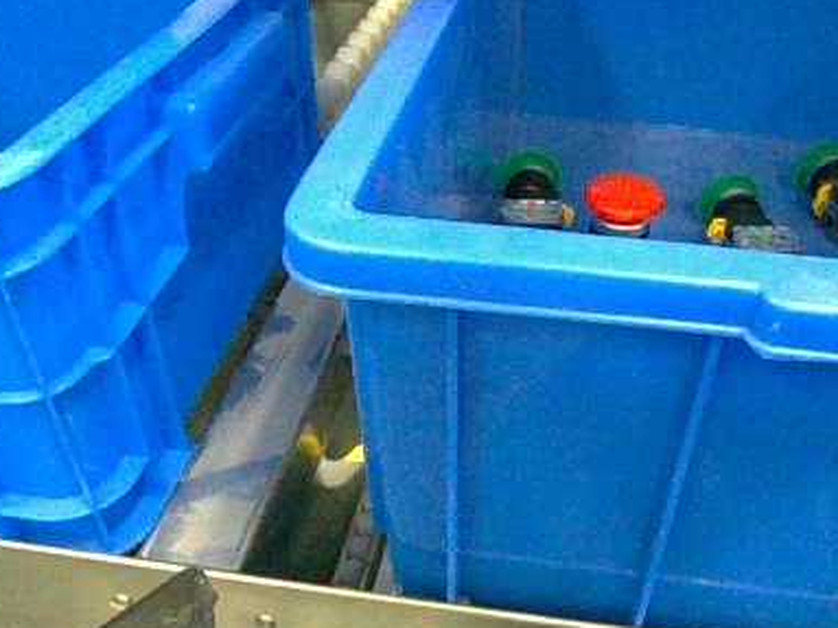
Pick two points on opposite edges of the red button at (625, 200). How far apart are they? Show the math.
Physical size ≈ 4.0 cm
Opposite edges: (585, 200), (664, 200)
Apparent size = 664 - 585 = 79 px
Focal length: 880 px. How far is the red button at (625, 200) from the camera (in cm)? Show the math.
Depth = focal length · physical size / apparent size = 880 · 4.0 / 79 = 44.6 cm
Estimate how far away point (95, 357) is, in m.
0.29
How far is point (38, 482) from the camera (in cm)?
30.3
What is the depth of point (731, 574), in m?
0.28
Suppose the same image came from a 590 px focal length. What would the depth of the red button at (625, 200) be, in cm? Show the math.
Depth = focal length · physical size / apparent size = 590 · 4.0 / 79 = 29.9 cm
